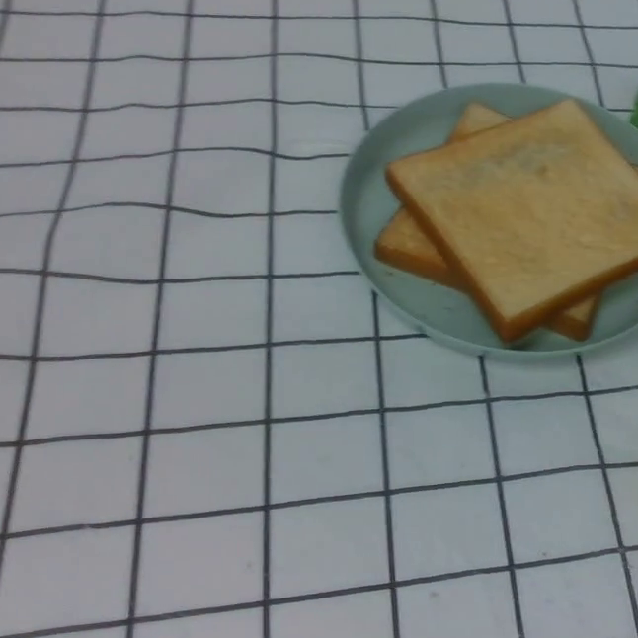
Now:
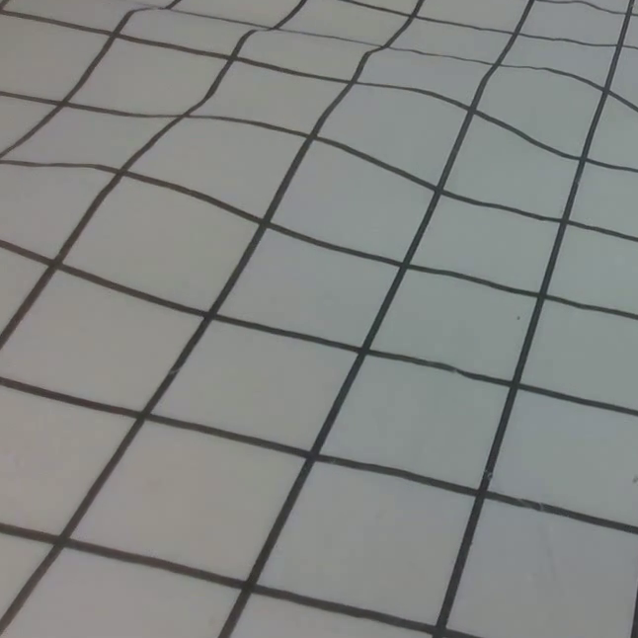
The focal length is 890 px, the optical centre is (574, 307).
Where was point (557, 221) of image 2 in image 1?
[148, 354]
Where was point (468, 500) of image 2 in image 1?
[121, 630]
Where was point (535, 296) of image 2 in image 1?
[142, 433]
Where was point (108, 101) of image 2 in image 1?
out of view
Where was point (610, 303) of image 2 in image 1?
[208, 418]
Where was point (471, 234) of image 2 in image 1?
[74, 392]
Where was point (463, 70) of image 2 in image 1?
[28, 229]
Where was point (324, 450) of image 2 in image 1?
out of view
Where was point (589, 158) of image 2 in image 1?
[166, 278]
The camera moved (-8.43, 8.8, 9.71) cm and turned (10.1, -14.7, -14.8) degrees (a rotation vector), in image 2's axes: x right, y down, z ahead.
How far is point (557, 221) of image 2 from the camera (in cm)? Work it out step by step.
In image 1: (148, 354)
Lens distortion: small
Without the rotation = (148, 354) rotated by (-10.1, 14.7, 14.8) degrees = (380, 427)
Disparity in y = 427 - 221 = 206 px
Pixels from centre = 427 - 307 = 120 px
Depth = (focal length × move down - pixels from centre × move ahead) / disparity = (890 × 8.8 - 120 × 9.71) / 206 = (7832 - 1165.2) / 206 = 6666.8 / 206 = 32.4 cm
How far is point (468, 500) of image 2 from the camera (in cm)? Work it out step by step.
In image 1: (121, 630)
Lens distortion: small
Without the rotation = (121, 630) rotated by (-10.1, 14.7, 14.8) degrees = (276, 677)
Disparity in x = 276 - 468 = -192 px
Pixels from centre = 276 - 574 = -298 px
Depth = (focal length × move right - pixels from centre × move ahead) / disparity = (890 × (-8.43) - (-298) × 9.71) / (-192) = (-7502.7 - (-2893.58)) / (-192) = -4609.12 / (-192) = 24.0 cm
